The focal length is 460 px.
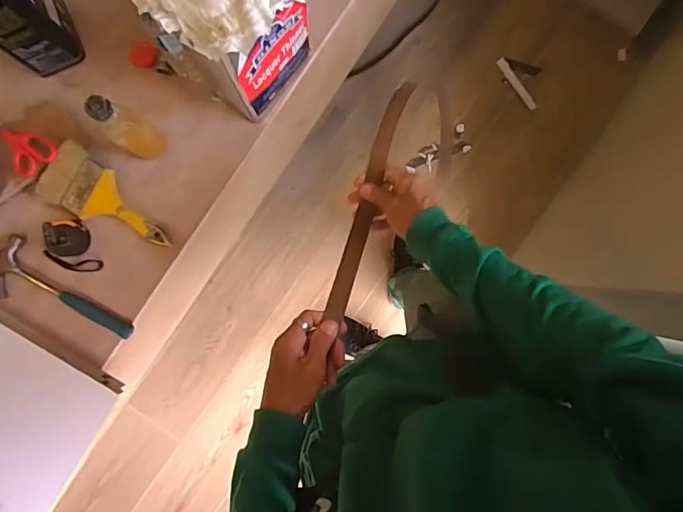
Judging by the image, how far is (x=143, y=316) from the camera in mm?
781

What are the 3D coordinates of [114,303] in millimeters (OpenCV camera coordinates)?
(-378, 79, 763)

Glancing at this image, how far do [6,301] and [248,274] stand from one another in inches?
27.22

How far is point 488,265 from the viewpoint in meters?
0.456

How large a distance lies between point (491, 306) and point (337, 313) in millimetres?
163

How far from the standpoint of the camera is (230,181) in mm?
787

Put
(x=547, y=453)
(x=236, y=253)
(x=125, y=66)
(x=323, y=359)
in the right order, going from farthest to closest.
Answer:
(x=236, y=253)
(x=125, y=66)
(x=323, y=359)
(x=547, y=453)

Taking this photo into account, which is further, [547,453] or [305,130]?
[305,130]

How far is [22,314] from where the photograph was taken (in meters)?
0.757

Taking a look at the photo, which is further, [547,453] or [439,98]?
[439,98]

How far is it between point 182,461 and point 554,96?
5.116 ft

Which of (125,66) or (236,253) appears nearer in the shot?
(125,66)

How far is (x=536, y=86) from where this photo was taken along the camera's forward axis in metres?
1.403

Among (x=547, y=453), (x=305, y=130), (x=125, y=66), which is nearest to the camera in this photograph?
(x=547, y=453)

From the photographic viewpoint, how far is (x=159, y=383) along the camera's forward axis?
139.8 centimetres

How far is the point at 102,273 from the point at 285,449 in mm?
506

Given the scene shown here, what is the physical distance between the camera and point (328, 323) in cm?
49.5

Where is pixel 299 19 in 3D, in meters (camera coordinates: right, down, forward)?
(-0.059, -0.329, 0.636)

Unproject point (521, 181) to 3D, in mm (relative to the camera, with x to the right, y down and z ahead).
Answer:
(562, -232, 1431)

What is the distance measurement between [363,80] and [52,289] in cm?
103.1

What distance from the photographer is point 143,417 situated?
144.4 centimetres

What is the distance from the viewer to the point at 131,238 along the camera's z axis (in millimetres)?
752

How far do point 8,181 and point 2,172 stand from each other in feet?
0.070
